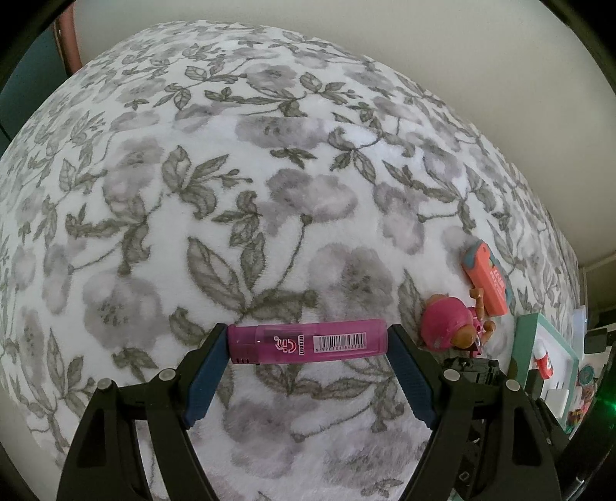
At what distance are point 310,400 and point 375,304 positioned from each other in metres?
0.078

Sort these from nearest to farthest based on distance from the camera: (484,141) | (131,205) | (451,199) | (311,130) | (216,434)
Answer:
(216,434)
(131,205)
(311,130)
(451,199)
(484,141)

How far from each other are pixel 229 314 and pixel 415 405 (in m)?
0.113

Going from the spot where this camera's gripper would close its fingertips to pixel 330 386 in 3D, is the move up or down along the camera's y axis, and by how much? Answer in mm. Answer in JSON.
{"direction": "down", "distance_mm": 42}

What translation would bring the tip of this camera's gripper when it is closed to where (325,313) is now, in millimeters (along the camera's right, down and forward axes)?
(12, -4, 19)

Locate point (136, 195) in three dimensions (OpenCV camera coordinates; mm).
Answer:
(-132, -54, 143)

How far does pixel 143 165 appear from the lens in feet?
0.492

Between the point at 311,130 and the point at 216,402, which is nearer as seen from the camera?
the point at 216,402

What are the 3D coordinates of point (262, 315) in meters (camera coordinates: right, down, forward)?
(-0.027, 0.031, 0.141)

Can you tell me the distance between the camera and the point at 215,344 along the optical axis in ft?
0.320

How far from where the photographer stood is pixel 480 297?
14.8 centimetres

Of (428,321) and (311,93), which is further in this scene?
(311,93)

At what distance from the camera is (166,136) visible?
16.0cm

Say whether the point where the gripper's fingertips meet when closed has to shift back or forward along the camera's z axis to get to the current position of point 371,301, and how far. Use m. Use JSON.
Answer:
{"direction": "forward", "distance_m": 0.027}

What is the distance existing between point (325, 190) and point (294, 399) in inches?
5.83

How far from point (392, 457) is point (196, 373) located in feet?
0.525

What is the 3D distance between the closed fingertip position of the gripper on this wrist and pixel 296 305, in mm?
20

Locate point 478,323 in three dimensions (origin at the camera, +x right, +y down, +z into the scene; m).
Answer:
(0.134, 0.045, 0.146)

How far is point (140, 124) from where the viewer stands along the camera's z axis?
0.161 metres

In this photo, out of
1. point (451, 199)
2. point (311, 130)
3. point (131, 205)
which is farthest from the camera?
point (451, 199)

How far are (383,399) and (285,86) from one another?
12.08 inches

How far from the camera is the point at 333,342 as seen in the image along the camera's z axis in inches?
4.33

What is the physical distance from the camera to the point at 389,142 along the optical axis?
0.195 meters

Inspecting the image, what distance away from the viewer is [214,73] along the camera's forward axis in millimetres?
199

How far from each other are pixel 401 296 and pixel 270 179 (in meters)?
0.130

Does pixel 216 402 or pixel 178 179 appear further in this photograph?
pixel 178 179

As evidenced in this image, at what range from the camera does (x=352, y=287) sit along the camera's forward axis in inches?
6.21
